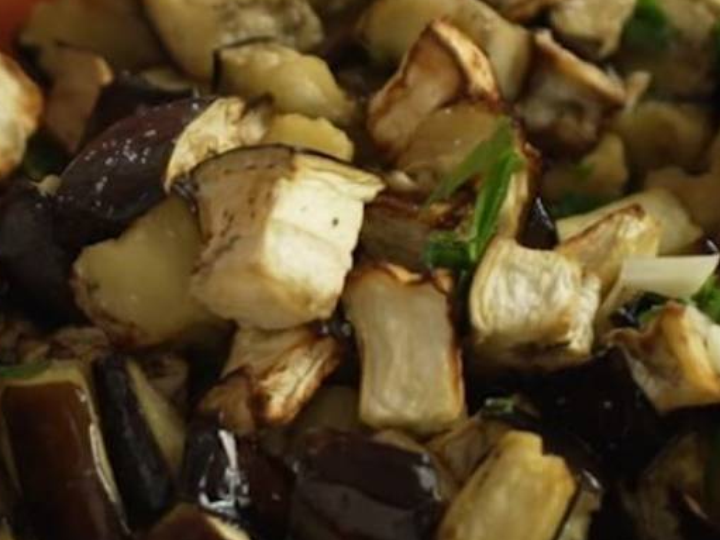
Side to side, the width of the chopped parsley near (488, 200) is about 10 mm.
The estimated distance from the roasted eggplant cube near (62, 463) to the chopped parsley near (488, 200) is 74 mm.
